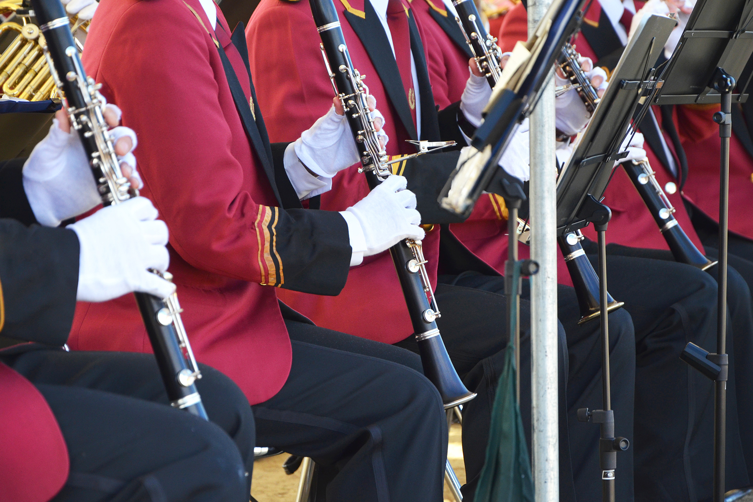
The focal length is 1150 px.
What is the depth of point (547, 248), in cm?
129.1
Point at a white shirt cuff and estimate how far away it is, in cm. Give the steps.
Position in the image: (303, 177)
Edge pixels: (284, 155), (319, 194)
Apparent size = √((319 − 284)² + (194 − 155)²) = 52 px
Real size ≈ 7.8 cm
Distance from the camera = focal length × real size / apparent size = 1150 × 7.8 / 52 = 172.5 cm
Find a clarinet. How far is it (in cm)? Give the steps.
Position in the image: (572, 239)
Edge pixels: (470, 0), (599, 314)
Apparent size = √((599 − 470)² + (314 − 0)²) = 339 px
Real size ≈ 52.8 cm
Distance from the camera = focal length × real size / apparent size = 1150 × 52.8 / 339 = 179.1 cm
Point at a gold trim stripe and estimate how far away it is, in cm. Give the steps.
Position in the image: (259, 244)
Edge pixels: (259, 206), (262, 285)
Apparent size = √((262 − 259)² + (285 − 206)²) = 79 px
Real size ≈ 9.9 cm
Distance from the camera = focal length × real size / apparent size = 1150 × 9.9 / 79 = 144.1 cm
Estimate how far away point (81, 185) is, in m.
1.370
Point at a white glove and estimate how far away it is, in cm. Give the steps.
Position in the image: (64, 175)
Edge pixels: (32, 210), (118, 111)
Apparent size = √((118 − 32)² + (210 − 111)²) = 131 px
Real size ≈ 15.5 cm
Distance from the camera = focal length × real size / apparent size = 1150 × 15.5 / 131 = 136.1 cm
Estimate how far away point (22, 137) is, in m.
1.534
